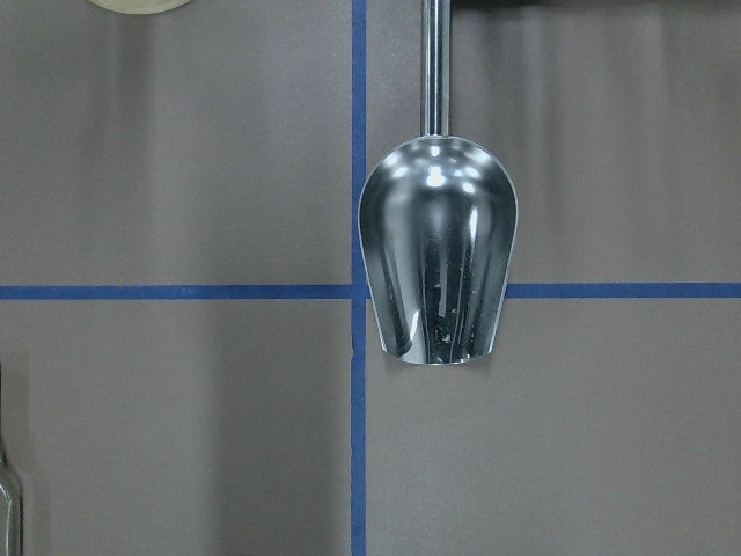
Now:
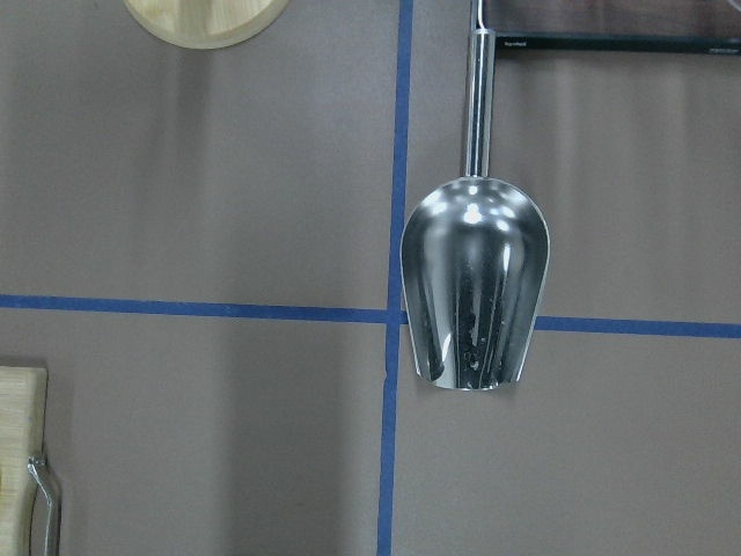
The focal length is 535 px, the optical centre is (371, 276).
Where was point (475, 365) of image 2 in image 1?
[446, 338]
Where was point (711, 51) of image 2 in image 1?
out of view
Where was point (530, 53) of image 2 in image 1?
[492, 2]
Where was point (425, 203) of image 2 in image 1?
[383, 167]
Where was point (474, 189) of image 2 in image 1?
[435, 150]
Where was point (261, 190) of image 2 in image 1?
[212, 163]
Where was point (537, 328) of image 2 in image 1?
[509, 296]
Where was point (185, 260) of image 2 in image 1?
[137, 241]
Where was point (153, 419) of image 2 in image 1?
[112, 410]
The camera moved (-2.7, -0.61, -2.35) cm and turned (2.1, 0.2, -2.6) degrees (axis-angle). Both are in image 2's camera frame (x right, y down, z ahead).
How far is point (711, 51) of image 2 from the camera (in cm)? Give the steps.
In image 1: out of view, so can't triangulate
Estimated depth: about 38.8 cm
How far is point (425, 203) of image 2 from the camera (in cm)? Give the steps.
In image 1: (383, 167)
Lens distortion: small
With the camera's turn undone = (383, 167) rotated by (-2.1, -0.2, 2.6) degrees = (386, 188)
Shift in x = 386 - 425 = -39 px
Pixels from centre = 386 - 371 = 15 px
Depth = (focal length * move right - pixels from centre * move ahead) / shift = (535 * (-2.7) - 15 * (-2.35)) / (-39) = (-1444.5 - (-35.25)) / (-39) = -1409.25 / (-39) = 36.1 cm
